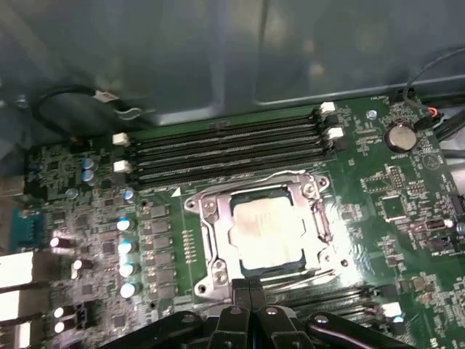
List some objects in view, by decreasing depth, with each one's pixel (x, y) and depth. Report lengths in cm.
1. black RAM slot: [226, 130], 21.3 cm
2. black RAM slot: [241, 139], 21.1 cm
3. black RAM slot: [267, 150], 20.8 cm
4. black RAM slot: [200, 174], 20.4 cm
5. silver cylindrical capacitor: [86, 163], 19.9 cm
6. silver cylindrical capacitor: [89, 177], 19.6 cm
7. green computer motherboard: [314, 202], 19.6 cm
8. silver cylindrical capacitor: [128, 195], 19.3 cm
9. black cable: [450, 54], 18.9 cm
10. silver cylindrical capacitor: [124, 224], 18.7 cm
11. silver cylindrical capacitor: [125, 246], 18.3 cm
12. silver cylindrical capacitor: [57, 242], 18.0 cm
13. silver cylindrical capacitor: [127, 269], 17.9 cm
14. silver cylindrical capacitor: [80, 264], 17.6 cm
15. silver cylindrical capacitor: [128, 290], 17.6 cm
16. silver cylindrical capacitor: [66, 310], 17.2 cm
17. silver cylindrical capacitor: [67, 324], 16.8 cm
18. black cable: [36, 104], 15.9 cm

